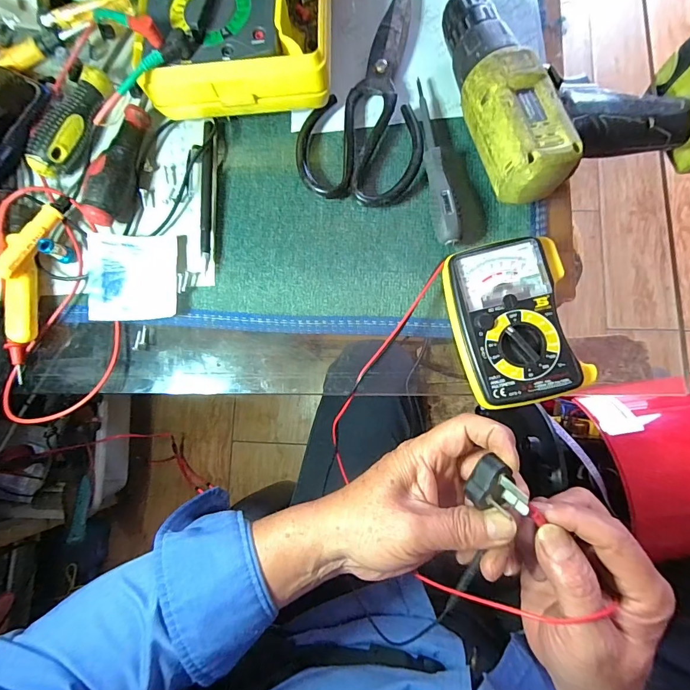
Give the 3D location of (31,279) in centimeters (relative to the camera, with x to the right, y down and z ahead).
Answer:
(-25.7, -5.4, 32.3)

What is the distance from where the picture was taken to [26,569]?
718 mm

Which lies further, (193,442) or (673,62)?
(193,442)

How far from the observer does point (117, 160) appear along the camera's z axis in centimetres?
32.2

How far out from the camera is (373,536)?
0.246 meters

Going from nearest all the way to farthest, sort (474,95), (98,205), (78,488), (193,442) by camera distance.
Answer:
1. (474,95)
2. (98,205)
3. (78,488)
4. (193,442)

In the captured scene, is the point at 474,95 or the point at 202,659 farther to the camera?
the point at 474,95

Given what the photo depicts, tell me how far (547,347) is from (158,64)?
1.117 ft

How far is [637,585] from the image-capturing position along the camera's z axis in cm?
23.1

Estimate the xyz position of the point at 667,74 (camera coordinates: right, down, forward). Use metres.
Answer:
(0.250, -0.210, 0.307)

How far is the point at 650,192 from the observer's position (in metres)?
0.944

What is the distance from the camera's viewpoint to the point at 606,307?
952 millimetres

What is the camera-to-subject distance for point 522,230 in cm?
31.3

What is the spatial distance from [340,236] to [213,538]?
0.826 ft

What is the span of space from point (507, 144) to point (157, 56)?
25.3 cm

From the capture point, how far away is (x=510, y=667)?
375mm

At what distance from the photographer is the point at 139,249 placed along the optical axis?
32.6 centimetres

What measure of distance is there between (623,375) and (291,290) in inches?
20.49

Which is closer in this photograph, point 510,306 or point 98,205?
point 510,306

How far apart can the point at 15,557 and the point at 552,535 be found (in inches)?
34.86

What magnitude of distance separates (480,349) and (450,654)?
11.95 inches

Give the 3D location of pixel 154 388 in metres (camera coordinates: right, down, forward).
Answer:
(-0.156, 0.036, 0.321)

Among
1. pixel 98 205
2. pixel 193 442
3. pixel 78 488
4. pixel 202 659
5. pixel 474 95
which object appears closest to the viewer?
pixel 202 659
